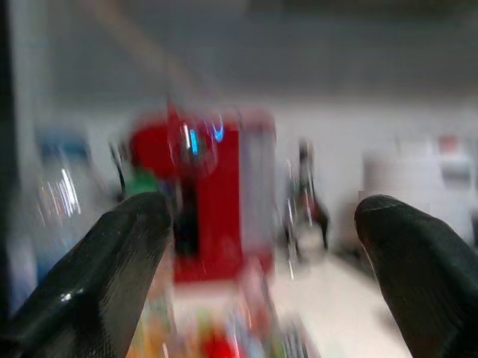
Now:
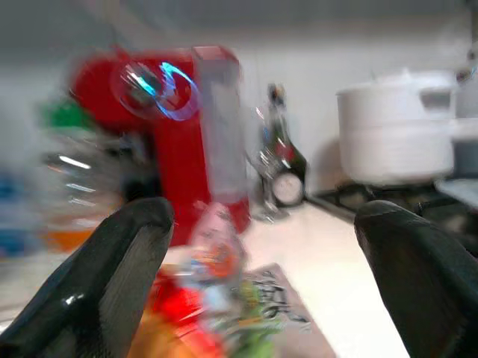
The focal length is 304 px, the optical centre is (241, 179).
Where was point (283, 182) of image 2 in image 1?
[306, 232]
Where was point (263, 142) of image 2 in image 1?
[290, 193]
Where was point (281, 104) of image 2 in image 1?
[309, 160]
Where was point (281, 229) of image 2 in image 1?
[303, 280]
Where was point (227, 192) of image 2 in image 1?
[256, 241]
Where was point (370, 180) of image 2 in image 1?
hidden
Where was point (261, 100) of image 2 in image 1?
[290, 154]
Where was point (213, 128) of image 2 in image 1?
[249, 184]
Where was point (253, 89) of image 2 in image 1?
[284, 143]
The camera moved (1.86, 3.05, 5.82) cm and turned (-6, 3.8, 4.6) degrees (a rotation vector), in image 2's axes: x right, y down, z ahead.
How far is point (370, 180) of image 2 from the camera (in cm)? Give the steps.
In image 1: hidden, so can't triangulate
Estimated depth ≈ 51.6 cm
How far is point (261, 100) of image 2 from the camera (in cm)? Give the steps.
In image 1: (290, 154)
Lens distortion: small
With the camera's turn undone = (290, 154) rotated by (6, -3.8, -4.6) degrees = (267, 119)
Parallax in y = 119 − 100 = 19 px
Pixels from centre = 119 − 179 = -60 px
Depth = (focal length × move down − pixels from centre × move ahead) ÷ parallax = (304 × 3.05 − (-60) × 5.82) ÷ 19 = (927.2 − (-349.2)) ÷ 19 = 1276.4 ÷ 19 = 67.2 cm
